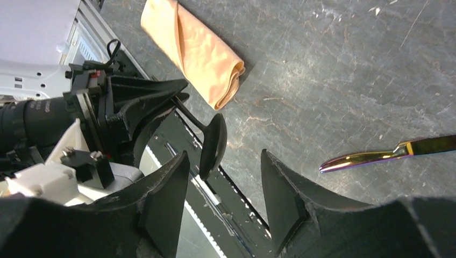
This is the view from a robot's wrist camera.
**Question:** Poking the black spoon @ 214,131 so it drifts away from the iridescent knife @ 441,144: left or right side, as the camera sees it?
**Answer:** Right

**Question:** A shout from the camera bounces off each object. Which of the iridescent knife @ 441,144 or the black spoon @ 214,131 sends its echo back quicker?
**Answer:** The black spoon

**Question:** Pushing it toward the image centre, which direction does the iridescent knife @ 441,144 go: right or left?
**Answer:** Left

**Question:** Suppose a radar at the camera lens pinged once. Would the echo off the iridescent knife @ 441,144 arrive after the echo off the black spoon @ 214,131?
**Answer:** Yes

